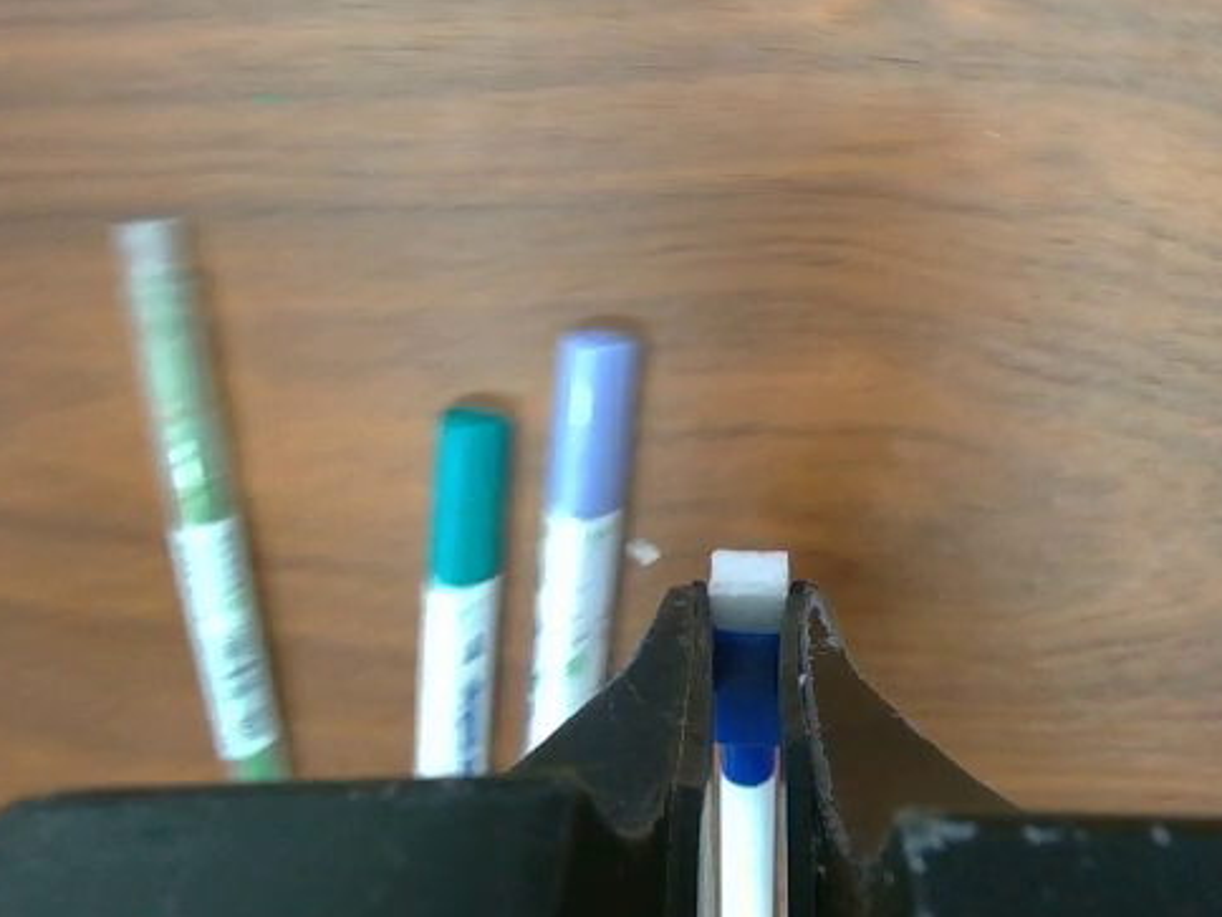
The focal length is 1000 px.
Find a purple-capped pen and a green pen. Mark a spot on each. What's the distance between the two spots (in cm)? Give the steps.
Purple-capped pen: at (599, 362), depth: about 16.2 cm
Green pen: at (208, 539), depth: about 18.1 cm
Gap across the image: about 8.1 cm
Depth gap = 18.1 - 16.2 = 1.9 cm
Distance = sqrt(gap across the image^2 + depth gap^2) = sqrt(8.1^2 + 1.9^2) = 8.3 cm
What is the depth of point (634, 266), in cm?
16.4
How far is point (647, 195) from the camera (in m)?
0.16
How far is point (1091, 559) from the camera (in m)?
0.17
